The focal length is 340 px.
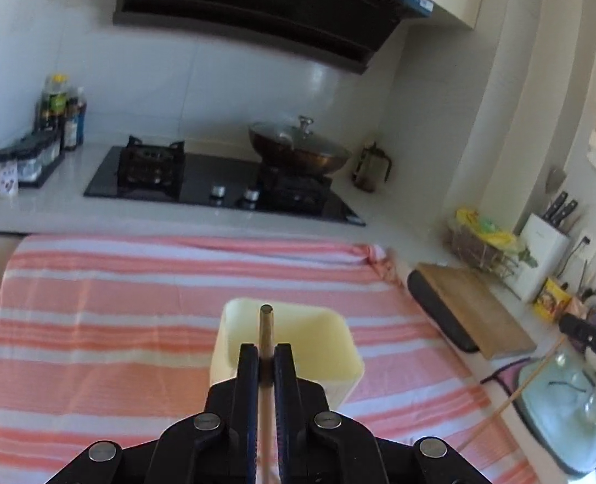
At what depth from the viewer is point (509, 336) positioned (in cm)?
62.6

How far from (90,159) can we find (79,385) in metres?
0.743

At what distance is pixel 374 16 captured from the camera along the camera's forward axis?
912mm

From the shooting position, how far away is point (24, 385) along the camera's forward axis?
0.299 meters

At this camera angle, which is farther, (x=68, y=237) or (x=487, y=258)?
(x=487, y=258)

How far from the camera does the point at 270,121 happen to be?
1.201 metres

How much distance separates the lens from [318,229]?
0.842 m

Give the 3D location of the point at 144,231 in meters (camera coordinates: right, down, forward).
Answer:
(-0.313, -0.024, 0.643)

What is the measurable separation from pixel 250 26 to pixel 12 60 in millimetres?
705

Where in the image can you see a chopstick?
(265,399)

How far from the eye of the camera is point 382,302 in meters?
0.738

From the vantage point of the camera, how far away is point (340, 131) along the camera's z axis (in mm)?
1305

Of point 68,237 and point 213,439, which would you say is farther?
point 68,237

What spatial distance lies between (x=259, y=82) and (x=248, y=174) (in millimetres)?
369

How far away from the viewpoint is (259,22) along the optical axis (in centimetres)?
91.4

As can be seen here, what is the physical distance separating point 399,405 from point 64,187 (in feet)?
2.763

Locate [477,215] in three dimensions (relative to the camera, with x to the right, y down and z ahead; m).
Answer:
(0.597, -0.094, 1.011)

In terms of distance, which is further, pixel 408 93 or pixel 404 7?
pixel 408 93
